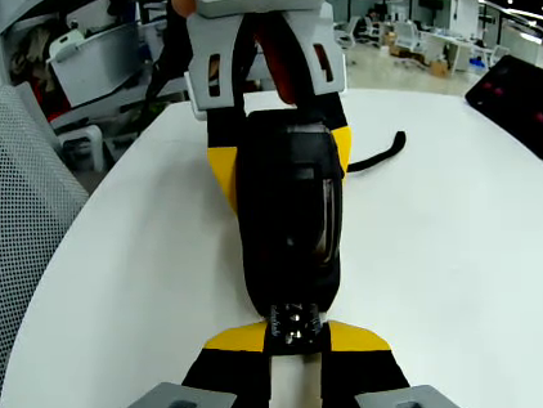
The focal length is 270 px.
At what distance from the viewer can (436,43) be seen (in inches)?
110.45

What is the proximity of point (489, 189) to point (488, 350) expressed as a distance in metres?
0.161

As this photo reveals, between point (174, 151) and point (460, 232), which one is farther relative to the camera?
point (174, 151)

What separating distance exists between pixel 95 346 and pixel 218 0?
197 mm

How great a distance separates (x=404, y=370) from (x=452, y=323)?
0.128ft

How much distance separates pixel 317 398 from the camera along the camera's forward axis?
0.326ft

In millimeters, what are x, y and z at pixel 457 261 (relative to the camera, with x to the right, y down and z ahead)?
(118, 40, 144)

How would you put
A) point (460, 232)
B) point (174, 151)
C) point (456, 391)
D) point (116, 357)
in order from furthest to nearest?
point (174, 151), point (460, 232), point (116, 357), point (456, 391)

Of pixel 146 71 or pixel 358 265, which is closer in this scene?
pixel 358 265

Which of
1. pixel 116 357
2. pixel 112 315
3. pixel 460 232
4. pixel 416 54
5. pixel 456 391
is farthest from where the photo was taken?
pixel 416 54

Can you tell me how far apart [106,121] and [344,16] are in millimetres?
5079

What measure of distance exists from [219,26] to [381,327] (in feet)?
0.617

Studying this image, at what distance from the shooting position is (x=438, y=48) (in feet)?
9.277

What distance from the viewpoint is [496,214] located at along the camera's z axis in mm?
169

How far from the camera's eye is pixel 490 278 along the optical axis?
0.128 m

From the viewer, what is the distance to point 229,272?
0.526 ft

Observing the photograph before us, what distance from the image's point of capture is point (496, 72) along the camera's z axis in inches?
12.80

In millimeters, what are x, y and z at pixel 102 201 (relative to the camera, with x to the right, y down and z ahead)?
(-165, 0, 229)

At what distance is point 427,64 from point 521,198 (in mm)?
3924

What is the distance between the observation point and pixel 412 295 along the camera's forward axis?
0.436 feet

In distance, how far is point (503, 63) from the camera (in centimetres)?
30.9

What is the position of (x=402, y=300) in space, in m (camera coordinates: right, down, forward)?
(0.071, 0.055, 0.132)

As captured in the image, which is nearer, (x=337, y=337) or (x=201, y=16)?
(x=337, y=337)
